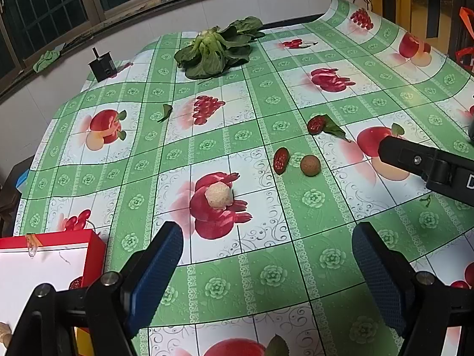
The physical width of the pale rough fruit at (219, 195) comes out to 2.6cm.
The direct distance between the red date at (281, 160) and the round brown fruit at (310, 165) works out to 3.4cm.
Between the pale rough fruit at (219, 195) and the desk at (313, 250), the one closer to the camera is the desk.
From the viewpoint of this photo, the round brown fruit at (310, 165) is 26.5cm away.
